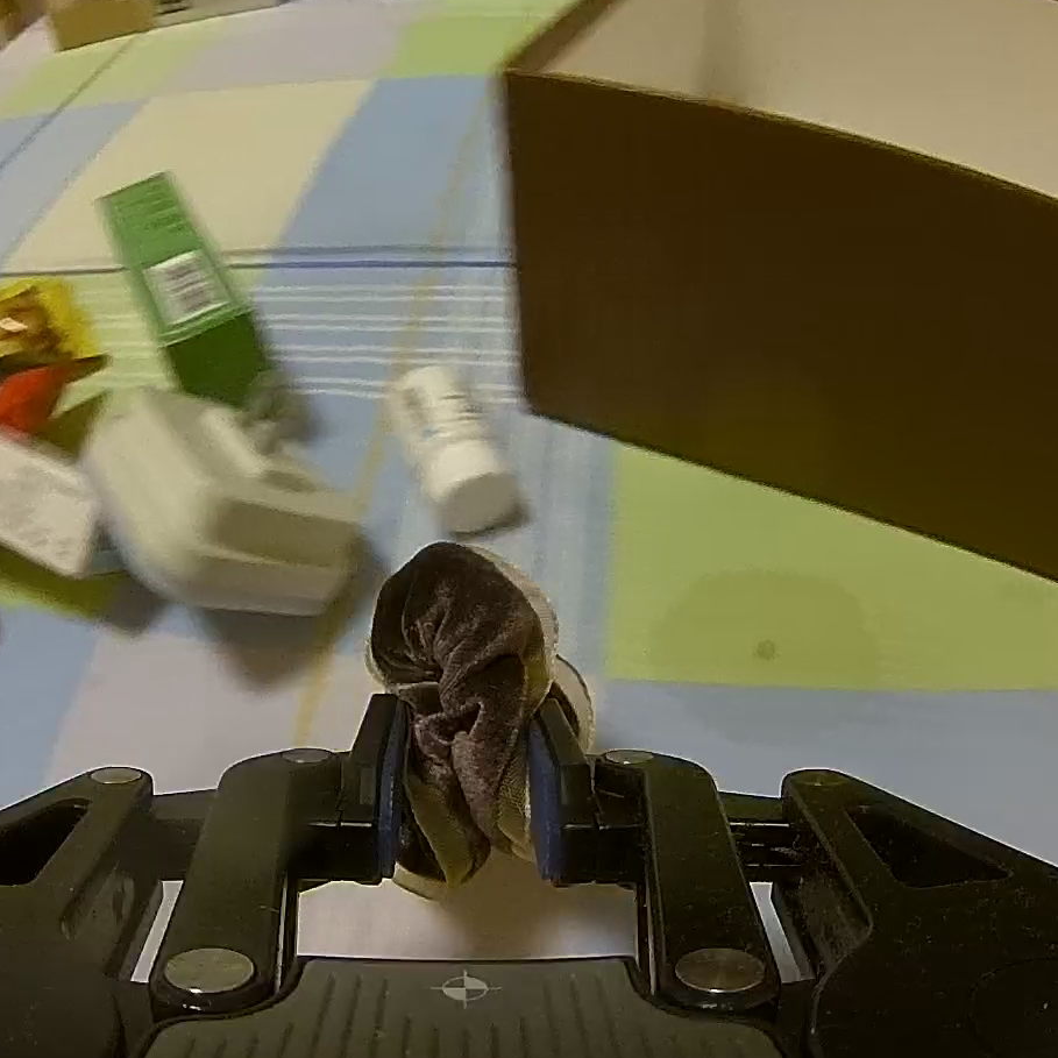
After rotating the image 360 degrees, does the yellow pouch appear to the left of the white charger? yes
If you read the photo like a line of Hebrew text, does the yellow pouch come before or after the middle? after
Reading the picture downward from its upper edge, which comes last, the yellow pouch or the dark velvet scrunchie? the dark velvet scrunchie
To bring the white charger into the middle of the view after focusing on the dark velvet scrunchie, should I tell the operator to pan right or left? left
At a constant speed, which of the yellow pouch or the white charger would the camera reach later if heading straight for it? the yellow pouch
